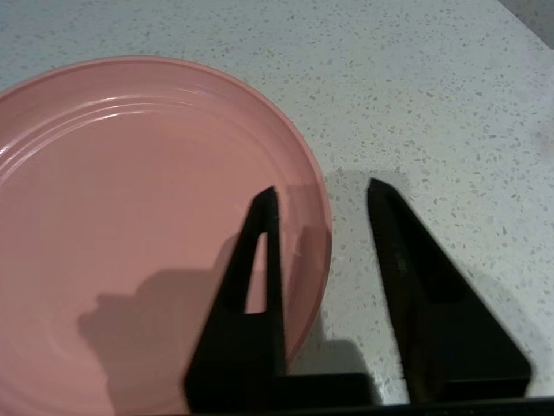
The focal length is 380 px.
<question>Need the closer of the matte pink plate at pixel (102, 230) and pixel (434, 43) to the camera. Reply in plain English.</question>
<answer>The matte pink plate at pixel (102, 230), by the look of it.</answer>
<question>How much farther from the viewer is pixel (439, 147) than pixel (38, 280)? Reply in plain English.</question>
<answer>3.0 cm, approximately.</answer>
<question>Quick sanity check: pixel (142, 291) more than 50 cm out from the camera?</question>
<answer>no</answer>
